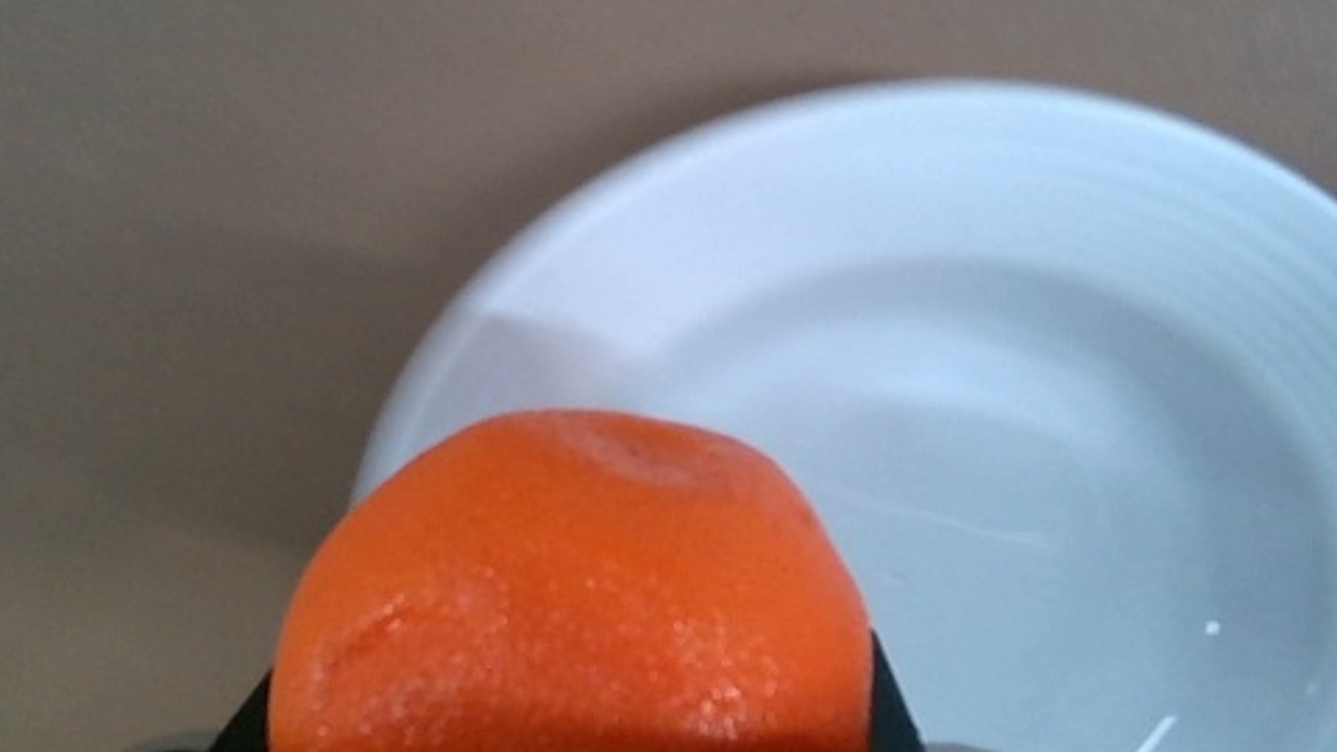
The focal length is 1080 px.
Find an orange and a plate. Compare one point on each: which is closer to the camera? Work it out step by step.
Orange: at (572, 678), depth ~ 10.7 cm
Plate: at (1154, 455), depth ~ 21.0 cm
Depths: 10.7 < 21.0
Closer: orange
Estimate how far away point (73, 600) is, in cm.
25.0
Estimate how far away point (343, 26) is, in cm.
20.7
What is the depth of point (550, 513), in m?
0.115
